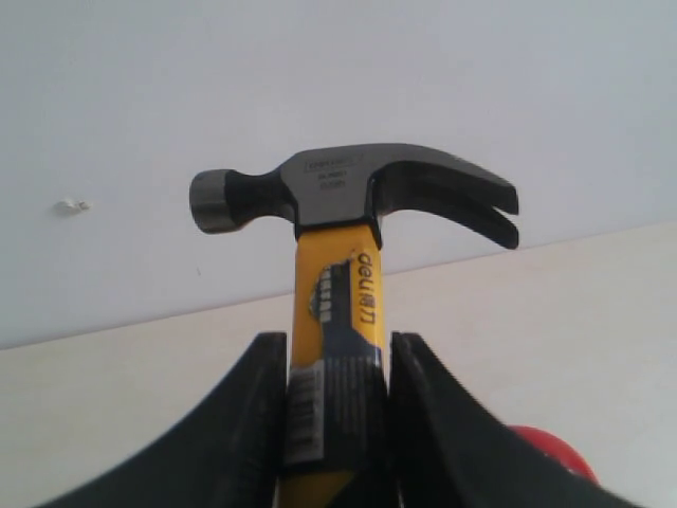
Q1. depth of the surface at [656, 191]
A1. Looks like 69.3 centimeters.

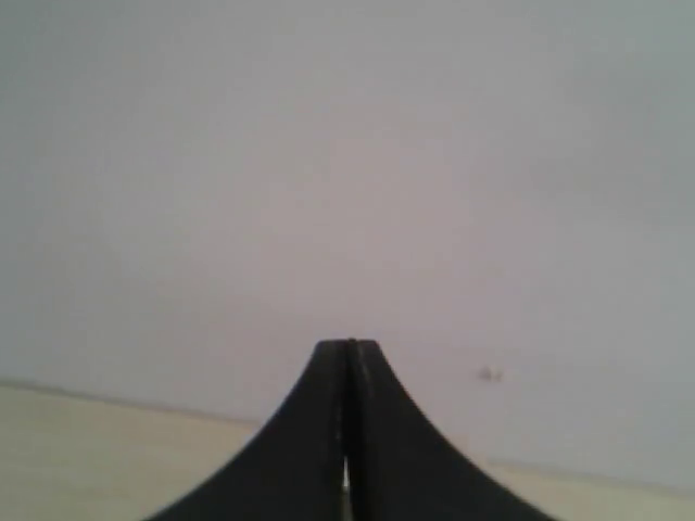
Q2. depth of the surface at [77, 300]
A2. Looks like 48.6 centimeters.

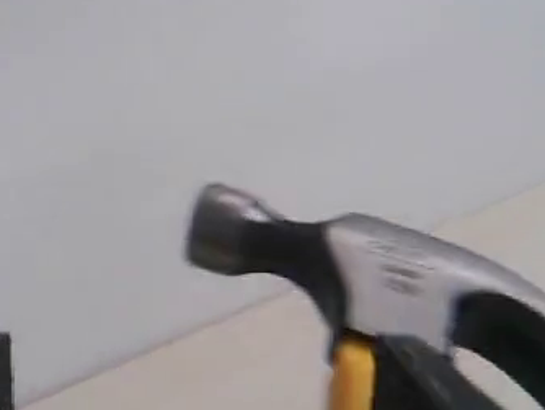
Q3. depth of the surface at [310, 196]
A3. Looks like 57.9 centimeters.

